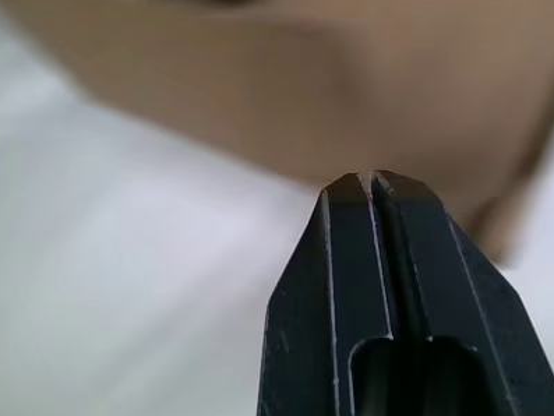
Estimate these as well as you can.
The camera sees the spot at [384, 349] at a depth of 6.1 centimeters.
Straight-line distance, the spot at [384, 349] to the spot at [150, 366]: 15.0 centimeters.
Given the spot at [150, 366] and the spot at [399, 196], the farther one from the lens is the spot at [150, 366].
The spot at [430, 302] lies at roughly 6.2 centimeters from the camera.
The range from the camera to the spot at [479, 281] is 6.5 centimeters.
The spot at [429, 268] is at a depth of 6.5 centimeters.
The distance from the camera to the spot at [450, 231] is 7.0 centimeters.
